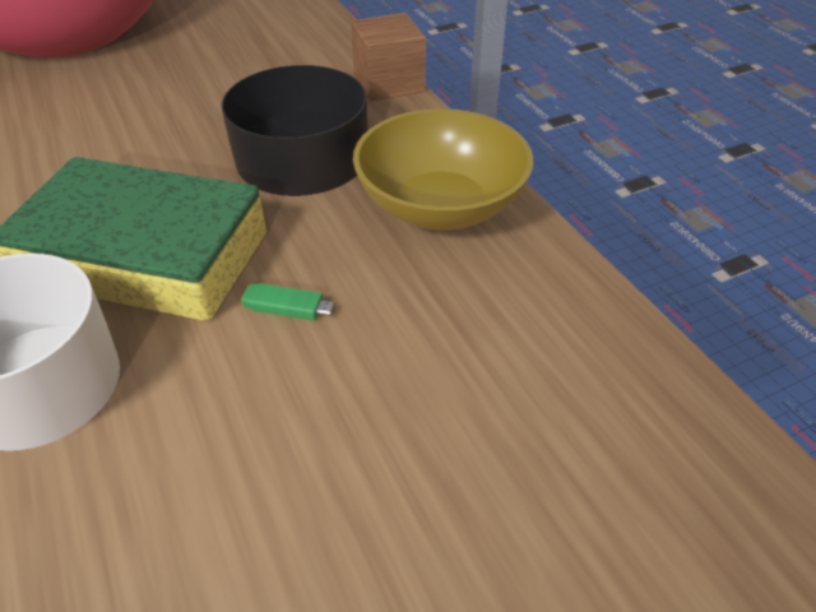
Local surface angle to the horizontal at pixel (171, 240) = 0 degrees
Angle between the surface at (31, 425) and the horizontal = 87 degrees
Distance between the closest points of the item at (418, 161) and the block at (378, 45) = 7.5 centimetres
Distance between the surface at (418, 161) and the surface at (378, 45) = 9.7 centimetres
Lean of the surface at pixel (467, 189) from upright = 90 degrees
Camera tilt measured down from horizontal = 46 degrees
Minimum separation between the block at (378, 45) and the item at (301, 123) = 3.6 centimetres
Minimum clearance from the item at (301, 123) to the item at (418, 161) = 0.7 centimetres
